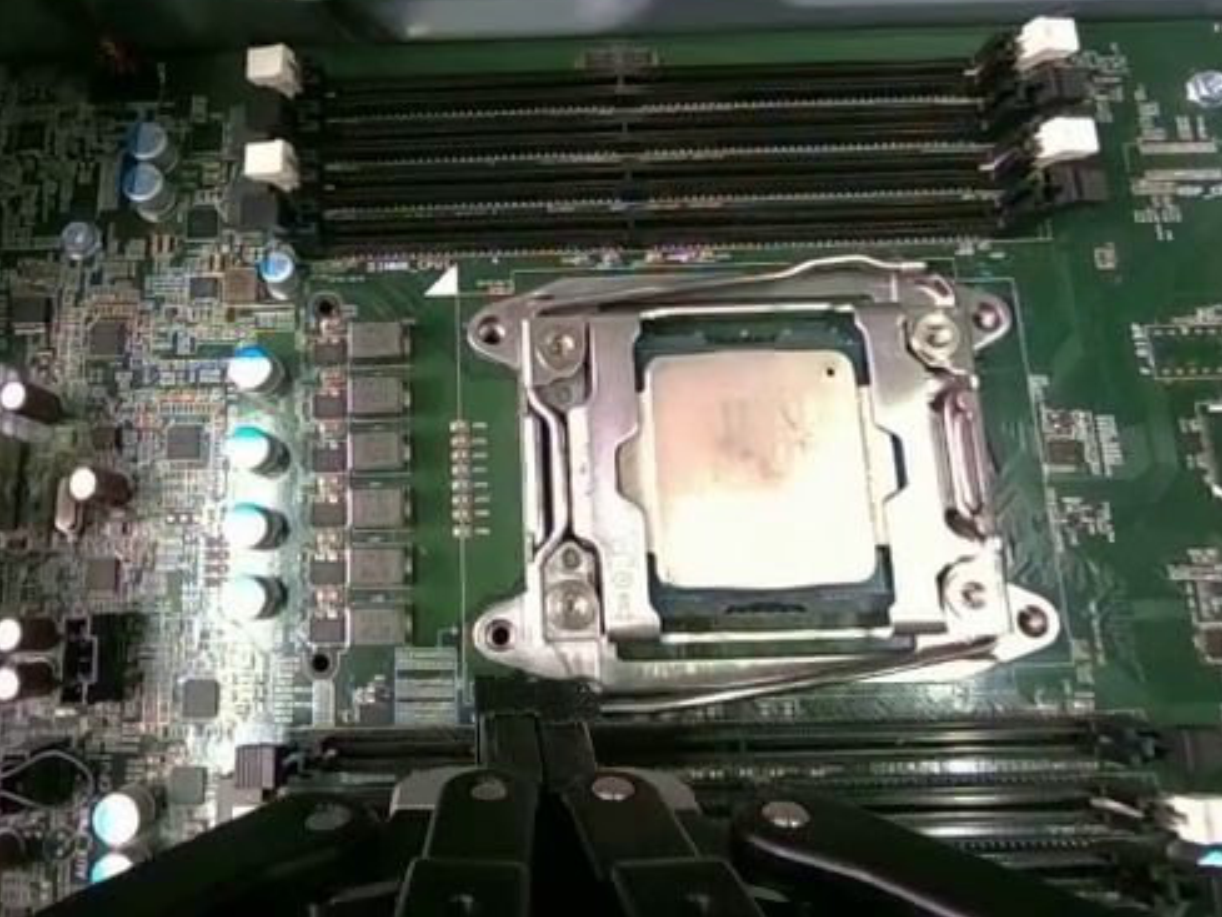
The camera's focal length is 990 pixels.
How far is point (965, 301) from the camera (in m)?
0.19
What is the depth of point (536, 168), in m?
0.19
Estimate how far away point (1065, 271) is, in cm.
19.0
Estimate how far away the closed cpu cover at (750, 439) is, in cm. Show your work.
Actual span ≈ 7.5 cm
Opposite edges: (738, 277), (771, 693)
Apparent span = √((771 − 738)² + (693 − 277)²) = 417 px
Distance from the camera = focal length × actual span ÷ apparent span = 990 × 7.5 ÷ 417 = 17.8 cm
